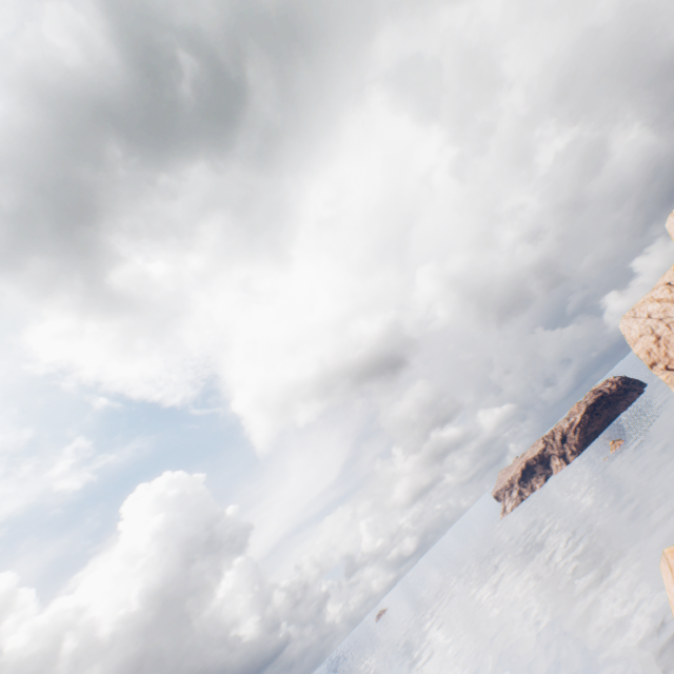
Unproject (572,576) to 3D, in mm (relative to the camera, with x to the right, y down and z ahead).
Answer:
(50593, 51499, 72438)

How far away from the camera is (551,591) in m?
74.9

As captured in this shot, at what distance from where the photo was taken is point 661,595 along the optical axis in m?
47.4

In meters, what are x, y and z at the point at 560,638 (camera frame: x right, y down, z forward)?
(38.79, 52.29, 58.41)

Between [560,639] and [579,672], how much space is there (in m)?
11.2

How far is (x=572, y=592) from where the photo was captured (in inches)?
2648

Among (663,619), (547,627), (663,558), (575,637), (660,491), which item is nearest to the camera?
(663,558)

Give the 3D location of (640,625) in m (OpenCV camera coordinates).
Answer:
(41.75, 39.58, 46.31)

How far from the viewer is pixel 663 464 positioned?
79500 millimetres

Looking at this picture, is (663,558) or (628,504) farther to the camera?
(628,504)

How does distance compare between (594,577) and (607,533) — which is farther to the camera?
(607,533)

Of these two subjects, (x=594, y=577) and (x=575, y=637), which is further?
(x=594, y=577)

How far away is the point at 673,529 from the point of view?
57.4 m

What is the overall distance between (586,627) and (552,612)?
14423 millimetres

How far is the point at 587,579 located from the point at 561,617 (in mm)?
9319

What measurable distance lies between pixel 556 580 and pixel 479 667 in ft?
83.1

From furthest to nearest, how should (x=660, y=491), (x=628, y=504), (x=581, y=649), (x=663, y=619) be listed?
(x=628, y=504)
(x=660, y=491)
(x=581, y=649)
(x=663, y=619)

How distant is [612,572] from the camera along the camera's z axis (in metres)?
61.7

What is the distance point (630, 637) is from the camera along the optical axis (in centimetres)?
4603

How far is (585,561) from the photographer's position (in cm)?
7312

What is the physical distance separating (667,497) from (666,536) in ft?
45.1

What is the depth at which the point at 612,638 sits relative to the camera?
159ft

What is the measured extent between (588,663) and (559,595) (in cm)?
2523
